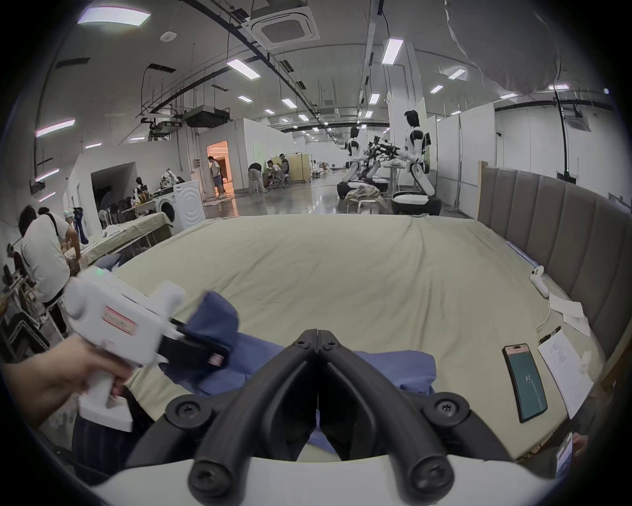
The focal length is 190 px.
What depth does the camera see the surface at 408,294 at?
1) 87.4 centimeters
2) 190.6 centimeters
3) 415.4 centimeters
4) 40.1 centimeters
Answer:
4) 40.1 centimeters
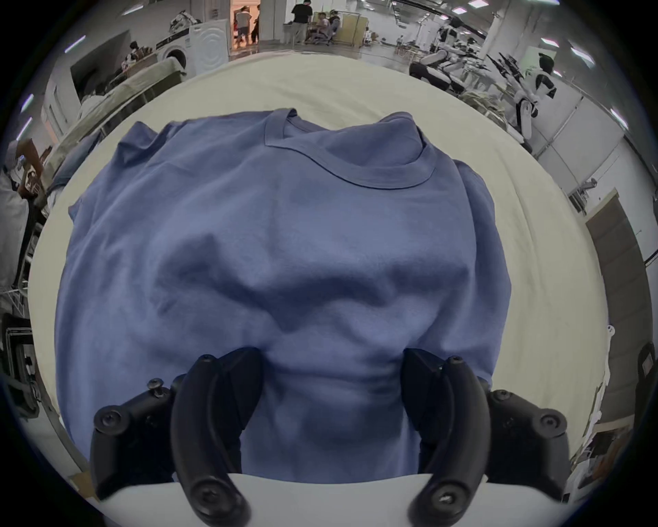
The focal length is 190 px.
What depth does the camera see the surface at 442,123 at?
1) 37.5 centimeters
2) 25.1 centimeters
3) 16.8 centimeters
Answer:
2) 25.1 centimeters
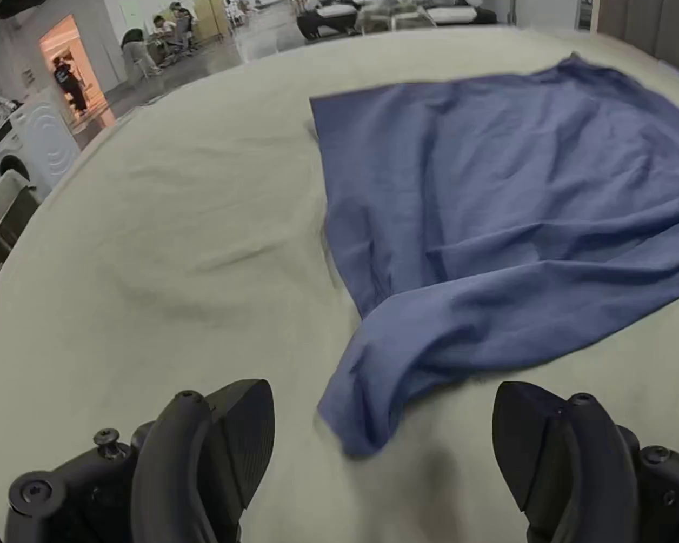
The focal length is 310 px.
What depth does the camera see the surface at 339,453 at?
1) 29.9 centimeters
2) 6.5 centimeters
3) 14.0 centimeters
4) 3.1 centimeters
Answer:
3) 14.0 centimeters
